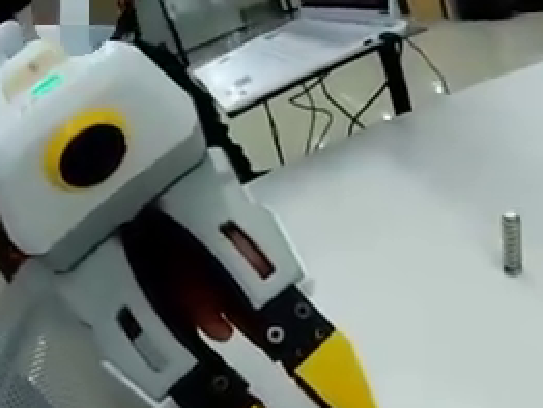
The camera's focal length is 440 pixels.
Q: What distance is the spot at pixel (x=191, y=357) from the camera at?
A: I'd estimate 5.6 in.
Q: Which one is closer to the lens, the spot at pixel (x=293, y=309) or the spot at pixel (x=69, y=110), in this image?
A: The spot at pixel (x=69, y=110) is nearer.
Q: Which is the far one, the spot at pixel (x=467, y=299) or the spot at pixel (x=295, y=303)?
A: The spot at pixel (x=467, y=299), it's more distant.
Q: Between the spot at pixel (x=506, y=5) and the spot at pixel (x=191, y=357), how far is it?
A: The distance is about 205.6 in.
Q: Estimate the distance that separates the spot at pixel (x=69, y=110) and the spot at pixel (x=467, y=299).
A: Roughly 11.9 in in a straight line.
